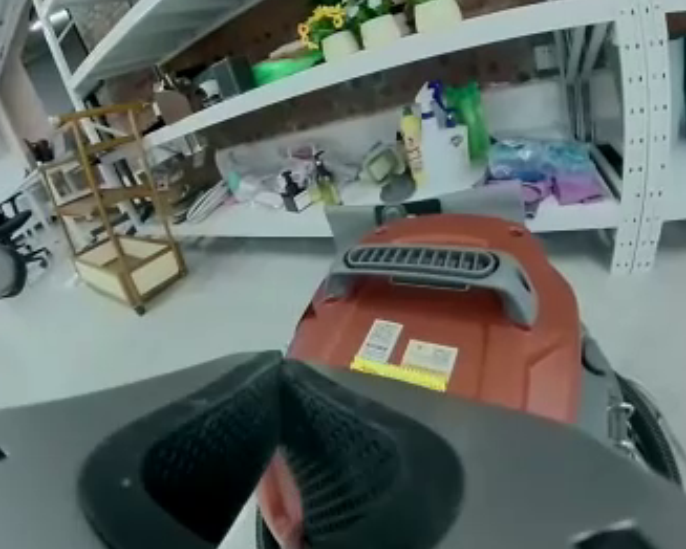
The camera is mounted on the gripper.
(1) Depth ordering question: pixel [248, 147] in front of the vacuum seen at [454, 292] relative to the camera?
(A) Yes
(B) No
Solution: B
(2) Need the closer of pixel [561, 371] and pixel [273, 32] to the camera.
(A) pixel [561, 371]
(B) pixel [273, 32]
Solution: A
(3) Please identify which of pixel [517, 206] and pixel [22, 139] is nearest the camera.
(A) pixel [22, 139]
(B) pixel [517, 206]
Solution: B
(4) So how far away from us is pixel [9, 367] in this picture?
(A) 165.8 centimetres
(B) 101.6 centimetres
Solution: B
(5) Pixel [173, 302] — depth?
(A) 212.2 centimetres
(B) 116.5 centimetres
Solution: B
(6) In three-dimensional space, how far apart are the vacuum seen at [454, 292] and pixel [273, 32]?
(A) 149.3 centimetres
(B) 82.7 centimetres
(C) 269.7 centimetres
(D) 487.1 centimetres
Solution: A
(7) Based on this photo, what's the distance between pixel [561, 371] and pixel [173, 302]?
(A) 49.1 centimetres
(B) 30.6 centimetres
(C) 126.7 centimetres
(D) 78.9 centimetres
Solution: C
(8) What's the straight distance from pixel [517, 206] over to pixel [9, 367]?
(A) 192.8 centimetres
(B) 397.2 centimetres
Solution: A
